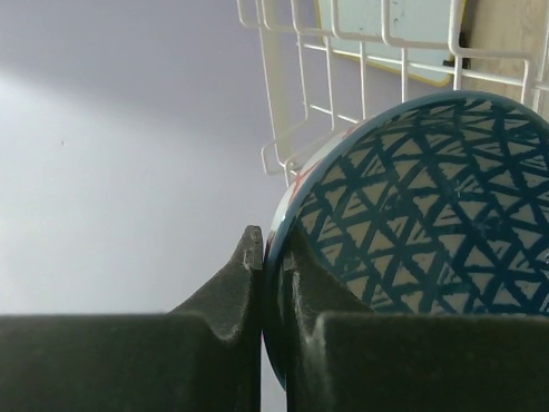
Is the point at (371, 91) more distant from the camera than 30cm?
Yes.
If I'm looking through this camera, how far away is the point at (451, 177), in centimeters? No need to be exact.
Roughly 17cm from the viewpoint.
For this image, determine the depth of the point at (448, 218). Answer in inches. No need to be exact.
7in.
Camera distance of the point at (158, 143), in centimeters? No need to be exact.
About 77cm from the camera.
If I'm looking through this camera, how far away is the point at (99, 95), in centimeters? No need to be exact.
I'd say 79cm.
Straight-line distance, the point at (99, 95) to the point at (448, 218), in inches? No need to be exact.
About 30in, straight-line.
